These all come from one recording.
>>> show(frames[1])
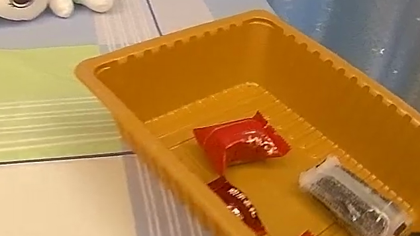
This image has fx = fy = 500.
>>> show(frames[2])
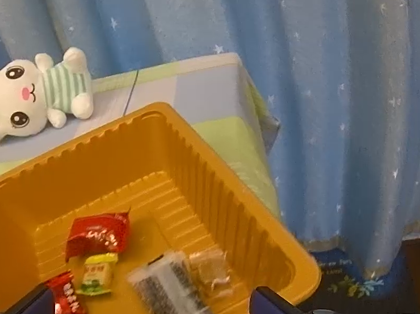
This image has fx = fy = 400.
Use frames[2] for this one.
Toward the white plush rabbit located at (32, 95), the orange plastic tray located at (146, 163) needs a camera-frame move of 17.4 cm to the left, 11.9 cm up and 14.3 cm forward.
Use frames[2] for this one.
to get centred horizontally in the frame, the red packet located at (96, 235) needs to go right.
